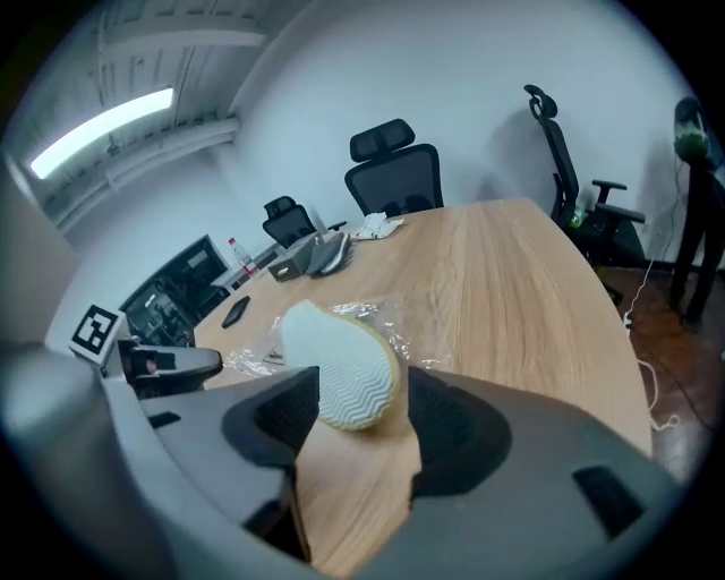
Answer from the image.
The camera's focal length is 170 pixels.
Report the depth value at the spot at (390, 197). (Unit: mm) 900 millimetres
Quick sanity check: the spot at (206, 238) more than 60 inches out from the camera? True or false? true
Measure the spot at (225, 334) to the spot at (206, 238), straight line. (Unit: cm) 255 centimetres
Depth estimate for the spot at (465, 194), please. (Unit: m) 1.05 metres
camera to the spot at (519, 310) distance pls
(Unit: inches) 6 inches
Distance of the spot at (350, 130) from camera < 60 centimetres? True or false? false
